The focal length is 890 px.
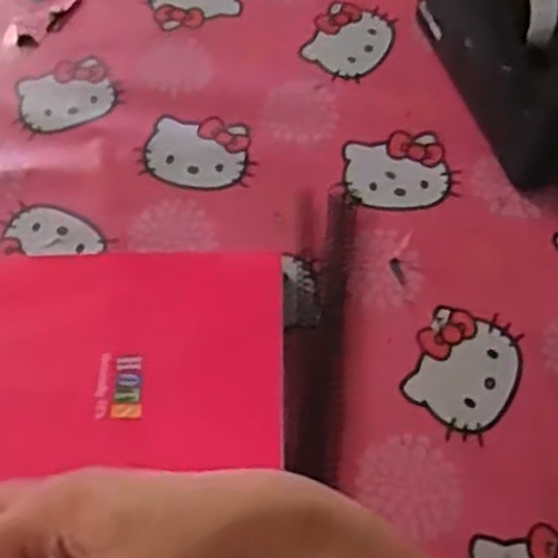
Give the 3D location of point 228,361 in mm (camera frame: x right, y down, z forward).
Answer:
(-33, 54, 575)

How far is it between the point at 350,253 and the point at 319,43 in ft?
0.703

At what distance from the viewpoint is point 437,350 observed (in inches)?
23.69

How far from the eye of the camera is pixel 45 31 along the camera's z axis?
0.769m

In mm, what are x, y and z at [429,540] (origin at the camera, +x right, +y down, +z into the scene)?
(89, 156, 526)

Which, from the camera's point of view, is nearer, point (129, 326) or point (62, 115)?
point (129, 326)

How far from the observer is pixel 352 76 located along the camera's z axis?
737mm

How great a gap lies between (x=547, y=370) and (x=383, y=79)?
0.924 feet

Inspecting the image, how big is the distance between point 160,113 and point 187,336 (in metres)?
0.220

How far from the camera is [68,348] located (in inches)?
22.93

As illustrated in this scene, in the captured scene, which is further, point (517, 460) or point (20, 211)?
point (20, 211)

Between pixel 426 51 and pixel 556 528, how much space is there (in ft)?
1.325

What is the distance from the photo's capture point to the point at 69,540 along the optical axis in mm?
307

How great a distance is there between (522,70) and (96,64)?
34.5 centimetres

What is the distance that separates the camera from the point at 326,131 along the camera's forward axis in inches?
27.74

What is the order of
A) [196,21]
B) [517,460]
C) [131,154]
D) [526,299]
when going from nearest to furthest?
[517,460]
[526,299]
[131,154]
[196,21]

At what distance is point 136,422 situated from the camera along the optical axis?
0.551 metres

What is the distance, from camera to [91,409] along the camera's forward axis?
21.86 inches

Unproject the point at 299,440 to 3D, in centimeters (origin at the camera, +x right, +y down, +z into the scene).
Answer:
(1.3, 10.3, 56.5)

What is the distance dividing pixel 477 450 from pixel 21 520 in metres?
0.334

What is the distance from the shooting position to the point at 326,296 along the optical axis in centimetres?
62.2

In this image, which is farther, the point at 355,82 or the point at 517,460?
the point at 355,82

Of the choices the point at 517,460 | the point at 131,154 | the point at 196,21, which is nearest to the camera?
the point at 517,460
